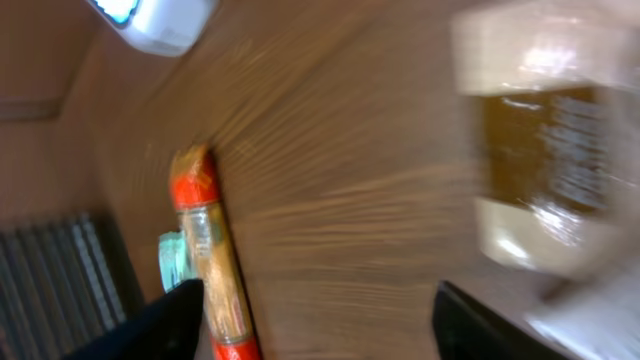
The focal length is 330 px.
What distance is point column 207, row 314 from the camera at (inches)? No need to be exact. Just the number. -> 17
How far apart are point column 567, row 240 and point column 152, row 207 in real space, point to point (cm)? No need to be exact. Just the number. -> 58
